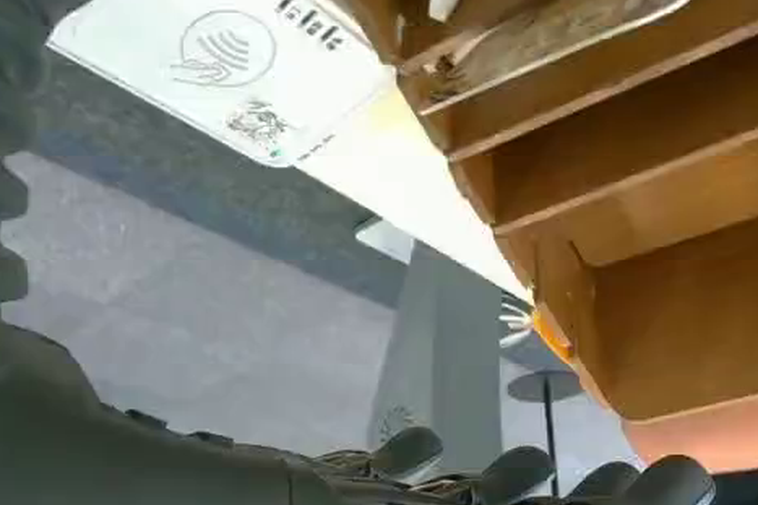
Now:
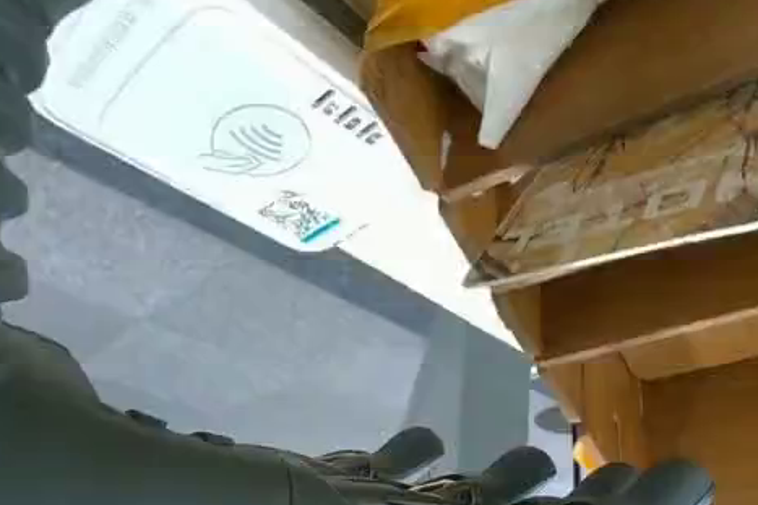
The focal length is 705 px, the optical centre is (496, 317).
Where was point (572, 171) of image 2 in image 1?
[511, 27]
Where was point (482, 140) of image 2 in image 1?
[432, 13]
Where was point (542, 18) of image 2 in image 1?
out of view
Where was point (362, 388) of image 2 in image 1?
[334, 366]
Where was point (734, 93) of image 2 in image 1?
out of view
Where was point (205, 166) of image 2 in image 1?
[175, 77]
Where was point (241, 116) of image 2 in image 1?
[209, 23]
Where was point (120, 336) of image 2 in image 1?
[85, 324]
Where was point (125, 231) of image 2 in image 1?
[84, 214]
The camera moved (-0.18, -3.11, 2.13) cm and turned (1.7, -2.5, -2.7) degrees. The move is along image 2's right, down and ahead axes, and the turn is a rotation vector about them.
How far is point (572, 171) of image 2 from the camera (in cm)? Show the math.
Same point in image 1: (511, 27)
Lens distortion: small
Corrected for the turn = (511, 27) rotated by (-1.7, 2.5, 2.7) degrees = (555, 52)
Disparity in y = 52 − 171 = -119 px
Pixels from centre = 52 − 317 = -265 px
Depth = (focal length × move down − pixels from centre × move ahead) ÷ disparity = (705 × (-3.11) − (-265) × 2.13) ÷ (-119) = (-2192.55 − (-564.45)) ÷ (-119) = -1628.1 ÷ (-119) = 13.7 cm
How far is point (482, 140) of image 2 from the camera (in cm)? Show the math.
Same point in image 1: (432, 13)
Lens distortion: small
Corrected for the turn = (432, 13) rotated by (-1.7, 2.5, 2.7) degrees = (477, 36)
Disparity in y = 36 − 140 = -104 px
Pixels from centre = 36 − 317 = -281 px
Depth = (focal length × move down − pixels from centre × move ahead) ÷ disparity = (705 × (-3.11) − (-281) × 2.13) ÷ (-104) = (-2192.55 − (-598.53)) ÷ (-104) = -1594.02 ÷ (-104) = 15.3 cm
